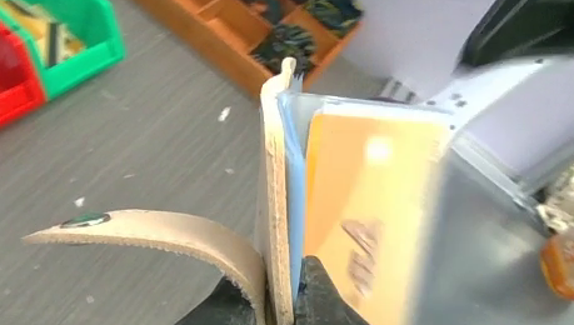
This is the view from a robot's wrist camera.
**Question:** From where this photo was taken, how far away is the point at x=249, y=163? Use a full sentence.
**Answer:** From the lens, the point at x=249, y=163 is about 69 cm away.

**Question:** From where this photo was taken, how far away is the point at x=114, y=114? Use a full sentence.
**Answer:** From the lens, the point at x=114, y=114 is about 64 cm away.

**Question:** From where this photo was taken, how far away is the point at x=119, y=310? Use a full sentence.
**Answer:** From the lens, the point at x=119, y=310 is about 51 cm away.

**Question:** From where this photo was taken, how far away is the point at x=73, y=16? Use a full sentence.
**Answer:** From the lens, the point at x=73, y=16 is about 65 cm away.

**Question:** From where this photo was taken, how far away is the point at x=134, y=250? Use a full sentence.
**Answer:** From the lens, the point at x=134, y=250 is about 55 cm away.

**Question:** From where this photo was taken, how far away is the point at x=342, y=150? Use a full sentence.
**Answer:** From the lens, the point at x=342, y=150 is about 17 cm away.

